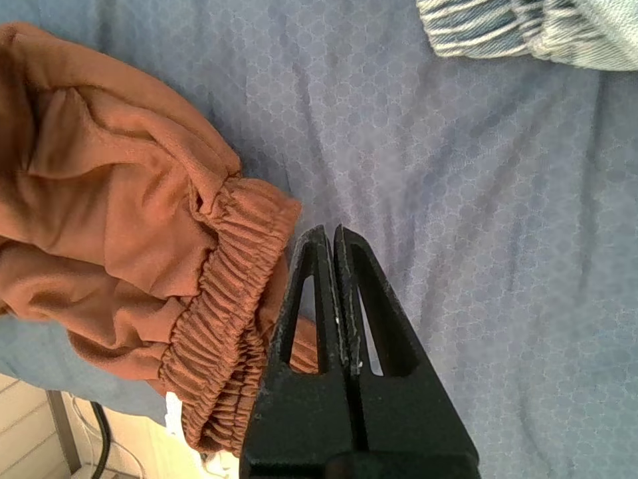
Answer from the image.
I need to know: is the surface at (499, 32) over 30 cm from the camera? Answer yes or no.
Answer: no
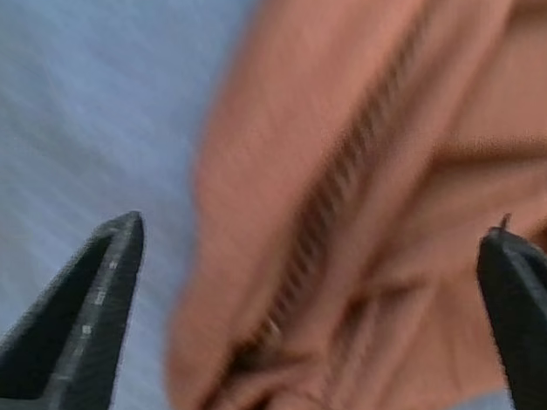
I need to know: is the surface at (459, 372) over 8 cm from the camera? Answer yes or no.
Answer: yes
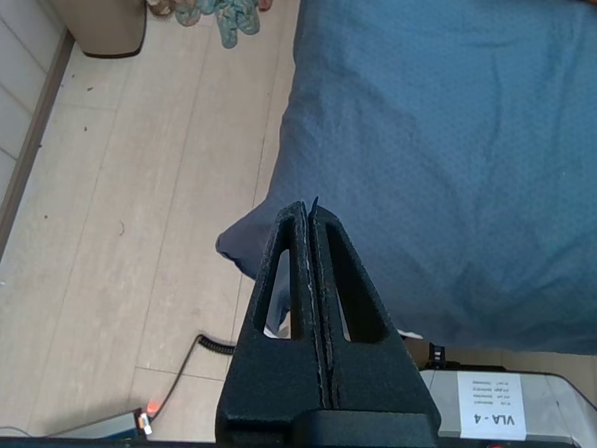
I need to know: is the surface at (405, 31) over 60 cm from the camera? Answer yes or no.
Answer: no
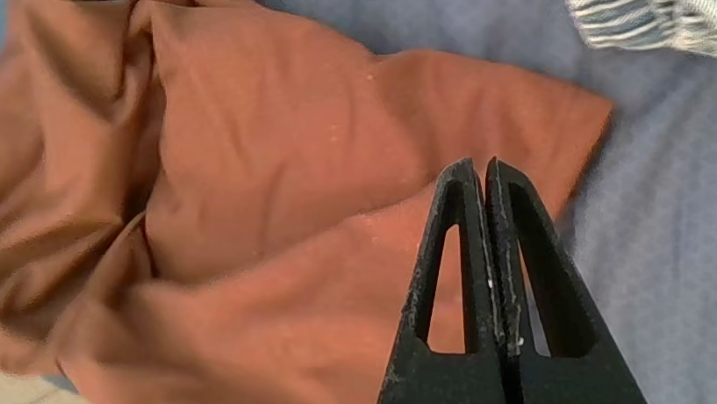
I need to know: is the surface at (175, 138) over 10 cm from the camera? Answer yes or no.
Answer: yes
